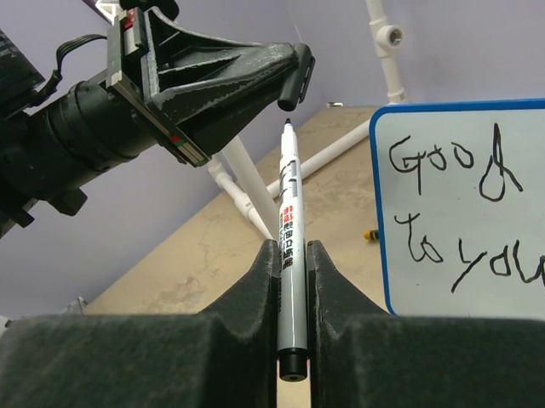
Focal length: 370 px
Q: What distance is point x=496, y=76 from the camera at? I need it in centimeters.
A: It's 61.6 cm away.
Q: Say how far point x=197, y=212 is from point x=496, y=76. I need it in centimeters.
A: It comes to 64.5 cm.
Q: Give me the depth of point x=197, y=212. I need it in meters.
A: Depth: 0.837 m.
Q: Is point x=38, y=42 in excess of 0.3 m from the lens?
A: Yep.
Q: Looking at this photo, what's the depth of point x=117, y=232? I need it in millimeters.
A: 750 mm from the camera.
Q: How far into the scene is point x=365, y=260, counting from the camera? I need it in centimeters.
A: Its depth is about 46.7 cm.
